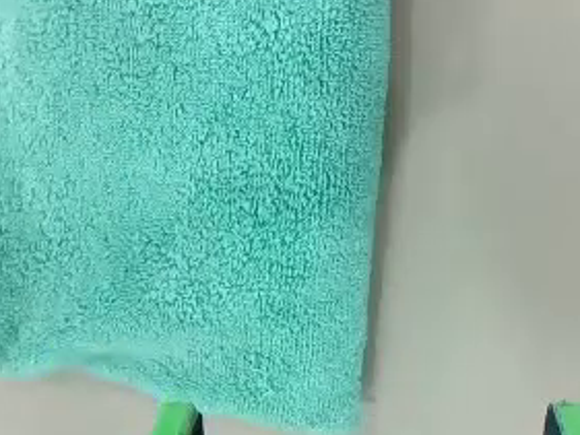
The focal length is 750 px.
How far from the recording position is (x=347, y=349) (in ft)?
0.77

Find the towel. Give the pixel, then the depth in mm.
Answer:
(168,112), 231 mm

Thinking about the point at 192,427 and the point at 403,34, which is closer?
the point at 192,427

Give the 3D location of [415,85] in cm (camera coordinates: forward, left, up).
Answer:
(21.8, -3.7, 3.9)

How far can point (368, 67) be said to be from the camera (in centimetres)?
20.7

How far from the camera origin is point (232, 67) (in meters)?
0.22

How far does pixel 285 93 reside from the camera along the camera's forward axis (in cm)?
21.5

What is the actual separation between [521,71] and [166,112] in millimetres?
108

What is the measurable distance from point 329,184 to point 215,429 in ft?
0.39

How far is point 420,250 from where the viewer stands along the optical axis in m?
0.23

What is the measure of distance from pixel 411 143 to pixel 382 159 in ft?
0.04

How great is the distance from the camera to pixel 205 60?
0.724 feet

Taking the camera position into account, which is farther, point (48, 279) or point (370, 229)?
point (48, 279)

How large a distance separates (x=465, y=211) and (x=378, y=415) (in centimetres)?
8.2

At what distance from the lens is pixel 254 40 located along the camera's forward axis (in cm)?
21.3

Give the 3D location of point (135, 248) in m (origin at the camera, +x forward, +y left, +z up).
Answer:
(0.247, 0.052, -0.010)

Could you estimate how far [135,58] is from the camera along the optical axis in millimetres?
229
